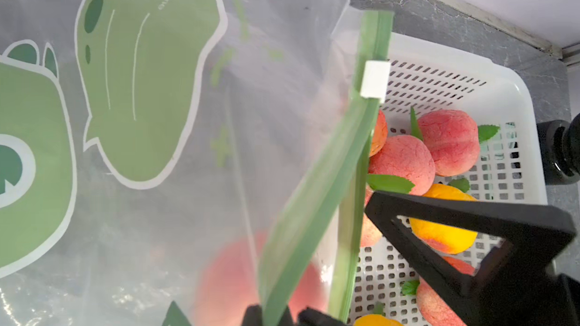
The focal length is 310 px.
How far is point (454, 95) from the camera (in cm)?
35.4
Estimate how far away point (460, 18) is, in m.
0.488
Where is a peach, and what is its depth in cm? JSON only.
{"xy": [448, 130], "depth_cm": 33.6}
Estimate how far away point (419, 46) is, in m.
0.290
